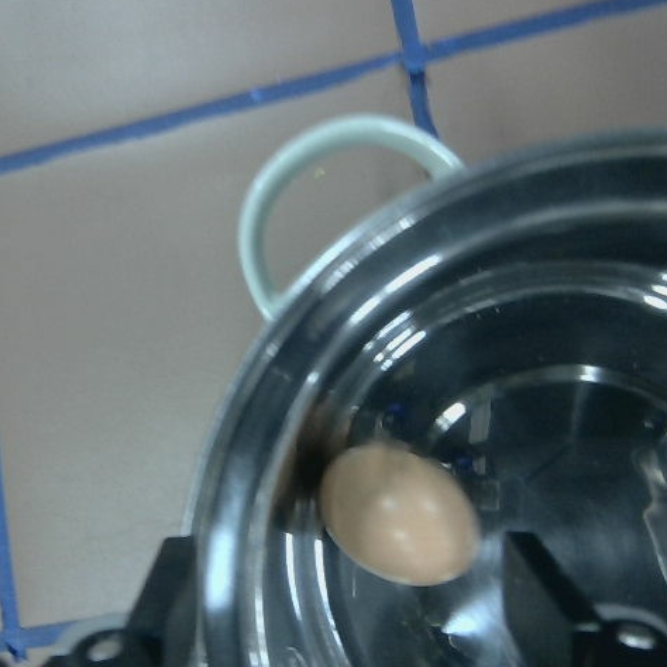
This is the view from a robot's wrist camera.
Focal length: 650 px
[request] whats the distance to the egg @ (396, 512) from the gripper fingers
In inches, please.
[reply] 2.7
